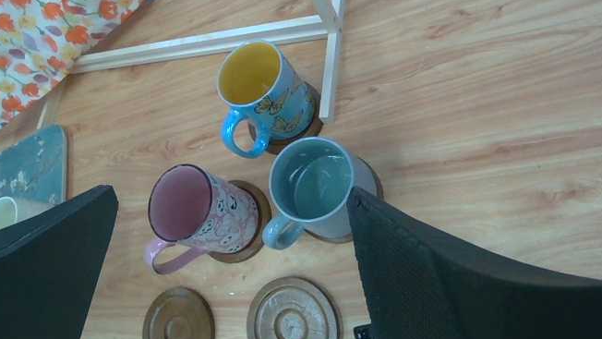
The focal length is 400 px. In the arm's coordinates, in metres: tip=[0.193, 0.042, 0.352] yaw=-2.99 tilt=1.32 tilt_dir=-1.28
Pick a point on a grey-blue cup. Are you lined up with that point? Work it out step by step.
Grey-blue cup: pixel (319, 171)
Spot straight below the gripper: (387, 274)
Offset right in the image ≈ -0.060 m
Offset up in the image ≈ 0.121 m
Image right, in the arm's axes = (cos(yaw), sin(yaw)) = (cos(-2.99), sin(-2.99)) = (-0.989, -0.151)
Image up, in the arm's axes = (-sin(yaw), cos(yaw)) = (0.151, -0.989)
Move = offset right × image right + offset up × image up = -0.060 × (-0.989, -0.151) + 0.121 × (0.151, -0.989) = (0.078, -0.111) m
Goal = tip + move = (0.193, 0.042) + (0.078, -0.111) = (0.271, -0.069) m
Length of the move = √(0.078² + (-0.111)²) = 0.136 m
Lined up (within 0.02 m)? 0.136 ≥ 0.02, so no
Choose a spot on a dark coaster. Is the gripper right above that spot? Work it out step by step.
Dark coaster: pixel (247, 252)
Spot straight below the gripper: (387, 274)
Offset right in the image ≈ -0.166 m
Offset up in the image ≈ 0.033 m
Image right, in the arm's axes = (cos(yaw), sin(yaw)) = (cos(-2.99), sin(-2.99)) = (-0.989, -0.151)
Image up, in the arm's axes = (-sin(yaw), cos(yaw)) = (0.151, -0.989)
Move = offset right × image right + offset up × image up = -0.166 × (-0.989, -0.151) + 0.033 × (0.151, -0.989) = (0.169, -0.008) m
Goal = tip + move = (0.193, 0.042) + (0.169, -0.008) = (0.362, 0.034) m
Length of the move = √(0.169² + (-0.008)²) = 0.169 m
Lined up (within 0.02 m)? 0.169 ≥ 0.02, so no
